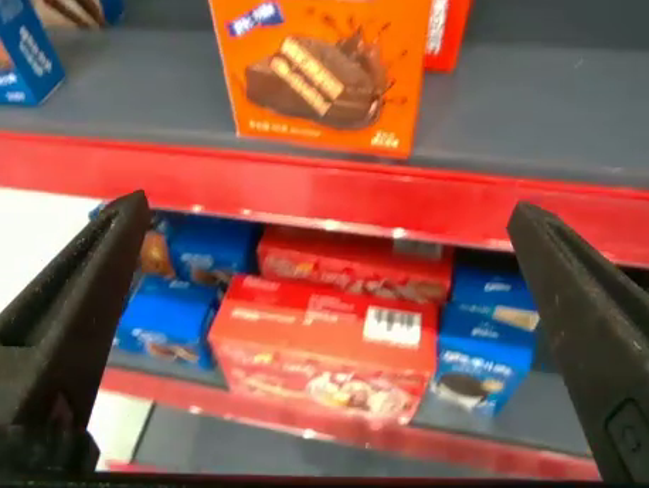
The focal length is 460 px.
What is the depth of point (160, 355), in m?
0.634
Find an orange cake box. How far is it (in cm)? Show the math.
Position in the image: (322, 36)
Endpoints: (224, 67), (422, 67)
Apparent size = 422 − 224 = 198 px
Real size ≈ 10.3 cm
Depth = focal length × real size / apparent size = 460 × 10.3 / 198 = 23.9 cm
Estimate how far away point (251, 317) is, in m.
0.514
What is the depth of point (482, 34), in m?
0.342
